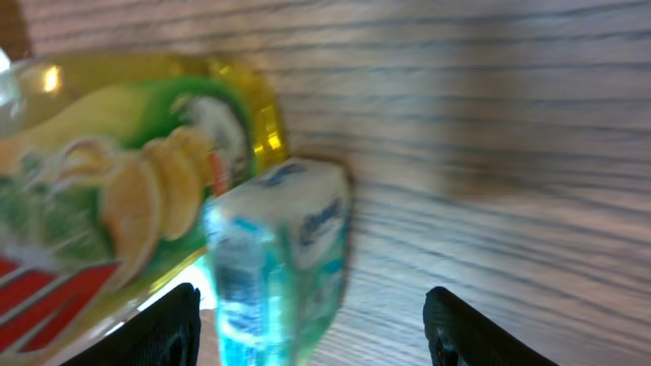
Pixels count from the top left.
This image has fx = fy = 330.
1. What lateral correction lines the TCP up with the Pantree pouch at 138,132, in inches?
1.7 to the left
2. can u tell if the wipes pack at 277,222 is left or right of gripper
left
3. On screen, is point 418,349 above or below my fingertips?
below
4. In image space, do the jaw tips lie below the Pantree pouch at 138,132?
yes
